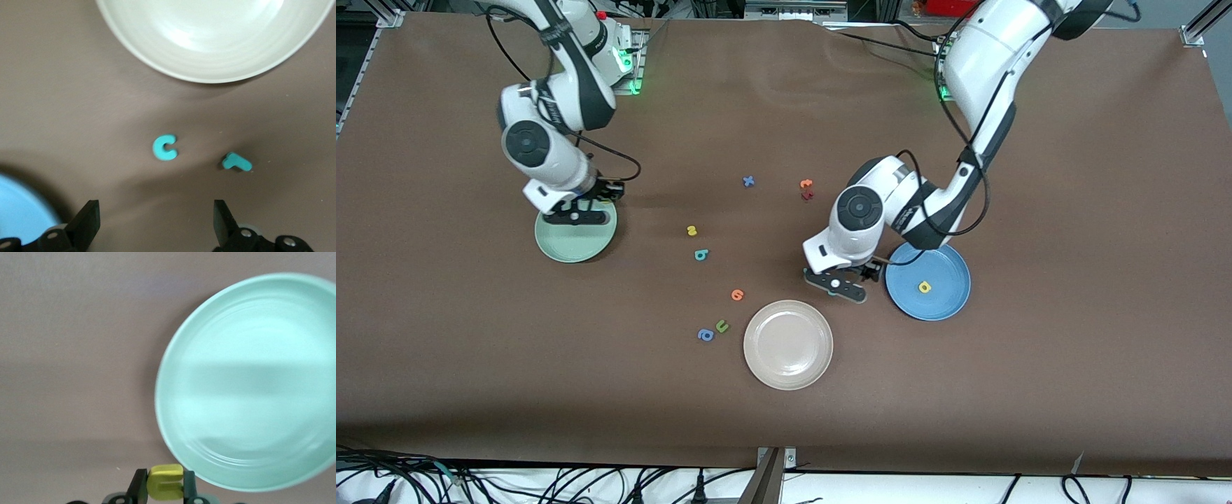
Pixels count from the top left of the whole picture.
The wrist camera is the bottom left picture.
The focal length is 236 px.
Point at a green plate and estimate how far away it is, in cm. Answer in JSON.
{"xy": [265, 380], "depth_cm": 22.5}
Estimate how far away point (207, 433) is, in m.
0.239
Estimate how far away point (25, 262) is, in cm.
18.6
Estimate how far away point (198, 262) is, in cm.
19.2
